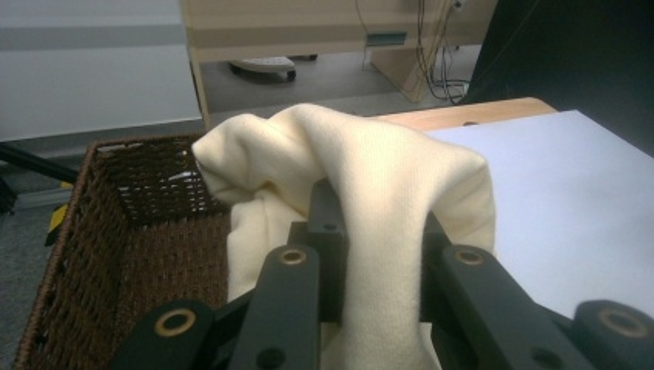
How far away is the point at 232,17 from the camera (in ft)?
4.302

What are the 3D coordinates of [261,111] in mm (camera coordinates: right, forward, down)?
(-330, 1720, -374)

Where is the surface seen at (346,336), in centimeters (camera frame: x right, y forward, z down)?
(0.5, 7.8, 3.6)

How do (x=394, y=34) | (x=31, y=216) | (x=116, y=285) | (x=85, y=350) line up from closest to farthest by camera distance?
(x=85, y=350)
(x=116, y=285)
(x=31, y=216)
(x=394, y=34)

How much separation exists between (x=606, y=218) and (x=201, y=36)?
1390 millimetres

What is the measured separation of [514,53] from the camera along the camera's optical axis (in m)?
1.456

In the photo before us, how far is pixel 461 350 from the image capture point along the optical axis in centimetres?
6.3

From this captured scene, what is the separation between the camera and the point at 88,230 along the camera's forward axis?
11.01 inches

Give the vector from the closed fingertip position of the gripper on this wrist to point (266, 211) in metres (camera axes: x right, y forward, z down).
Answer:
(-0.035, 0.021, 0.004)

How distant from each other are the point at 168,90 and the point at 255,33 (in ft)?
1.396

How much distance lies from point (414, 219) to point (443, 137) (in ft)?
1.829

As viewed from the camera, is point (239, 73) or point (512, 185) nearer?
point (512, 185)

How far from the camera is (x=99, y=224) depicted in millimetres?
302

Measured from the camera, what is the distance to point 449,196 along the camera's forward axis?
9.9cm

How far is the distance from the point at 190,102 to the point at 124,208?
1.181 m

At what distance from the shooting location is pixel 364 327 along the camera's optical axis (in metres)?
0.076

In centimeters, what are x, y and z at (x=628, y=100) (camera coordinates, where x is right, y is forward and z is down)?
(98.3, 107.5, -27.1)

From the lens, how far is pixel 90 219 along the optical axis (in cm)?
28.5

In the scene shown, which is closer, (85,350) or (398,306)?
(398,306)

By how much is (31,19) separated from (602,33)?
1878 mm

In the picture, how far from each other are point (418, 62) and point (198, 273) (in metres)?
1.735

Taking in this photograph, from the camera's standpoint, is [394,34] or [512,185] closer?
[512,185]

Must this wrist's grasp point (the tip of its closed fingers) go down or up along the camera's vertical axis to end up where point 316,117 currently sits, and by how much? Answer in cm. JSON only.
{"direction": "up", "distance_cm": 2.9}

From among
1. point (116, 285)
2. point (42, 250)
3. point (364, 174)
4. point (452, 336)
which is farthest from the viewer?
point (42, 250)

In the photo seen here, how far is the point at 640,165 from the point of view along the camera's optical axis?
582mm

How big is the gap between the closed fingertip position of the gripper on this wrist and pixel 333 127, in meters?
0.028

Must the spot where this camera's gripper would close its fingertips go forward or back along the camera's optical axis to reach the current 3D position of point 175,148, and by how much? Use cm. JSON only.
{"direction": "forward", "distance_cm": 23.4}
